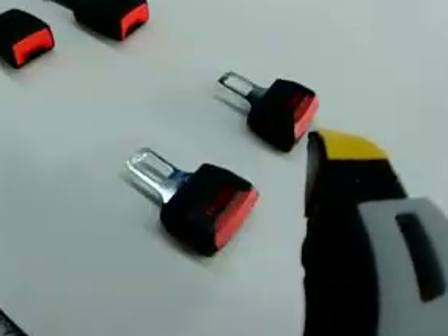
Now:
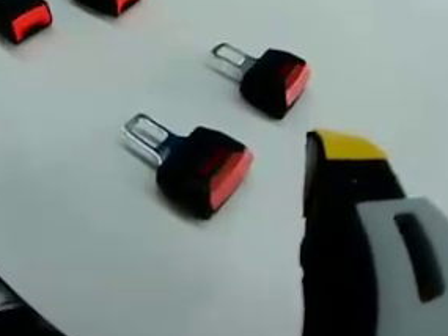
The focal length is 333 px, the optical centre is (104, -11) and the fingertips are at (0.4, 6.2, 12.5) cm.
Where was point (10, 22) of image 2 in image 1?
[11, 46]
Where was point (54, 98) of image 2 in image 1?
[56, 126]
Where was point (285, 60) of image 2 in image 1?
[294, 91]
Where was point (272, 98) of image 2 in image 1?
[280, 131]
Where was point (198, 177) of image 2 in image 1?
[204, 215]
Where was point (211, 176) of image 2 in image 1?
[217, 215]
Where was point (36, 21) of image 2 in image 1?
[38, 45]
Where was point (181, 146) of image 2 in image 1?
[187, 183]
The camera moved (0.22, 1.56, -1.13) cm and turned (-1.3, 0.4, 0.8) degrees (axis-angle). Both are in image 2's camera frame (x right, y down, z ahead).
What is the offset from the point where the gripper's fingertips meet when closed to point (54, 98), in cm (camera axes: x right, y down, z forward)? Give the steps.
In image 1: (56, 126)
Lens distortion: too large to triangulate
Estimated depth ≈ 25.9 cm
Right of the camera ≈ -4.1 cm
Down from the camera ≈ 8.8 cm
Offset = (right, down, depth) − fingertips = (-4.1, 8.8, 25.9) − (0.4, 6.2, 12.5) = (-4.5, 2.6, 13.4) cm
Is that point where the fingertips would close? no
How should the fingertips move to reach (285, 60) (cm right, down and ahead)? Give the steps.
In image 1: (294, 91)
Lens distortion: too large to triangulate
Estimated depth ≈ 23.4 cm
Right of the camera ≈ 14.5 cm
Down from the camera ≈ 5.7 cm
Offset = (right, down, depth) − fingertips = (14.5, 5.7, 23.4) − (0.4, 6.2, 12.5) = (14.1, -0.5, 10.9) cm
Is that point where the fingertips would close? no
